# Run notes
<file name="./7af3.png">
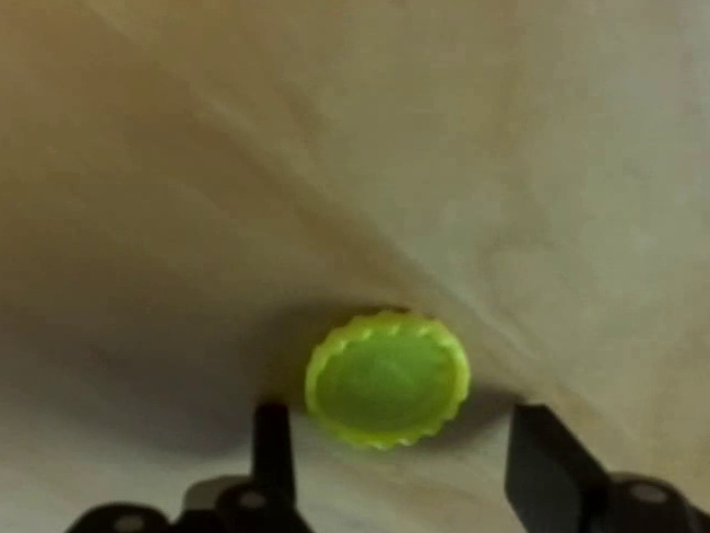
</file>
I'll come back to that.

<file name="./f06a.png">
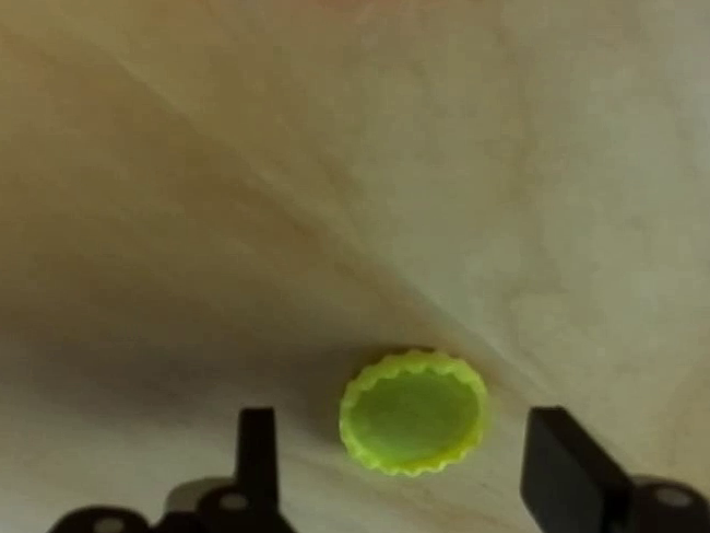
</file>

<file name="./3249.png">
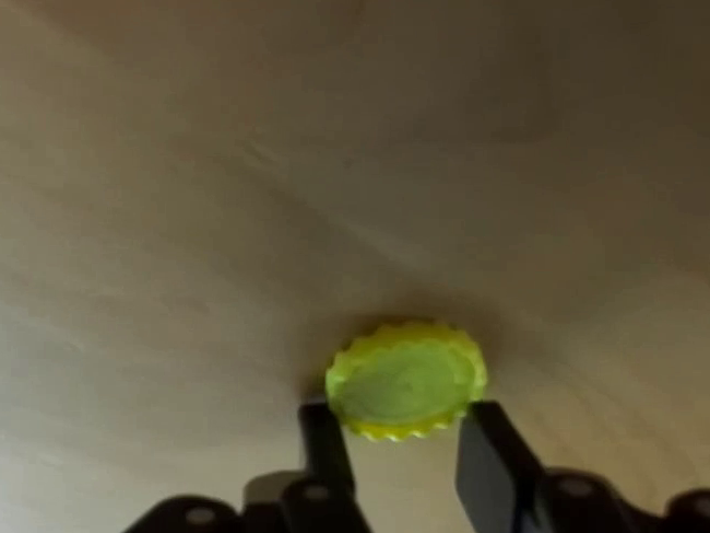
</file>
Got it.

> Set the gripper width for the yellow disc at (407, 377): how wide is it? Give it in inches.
1.3
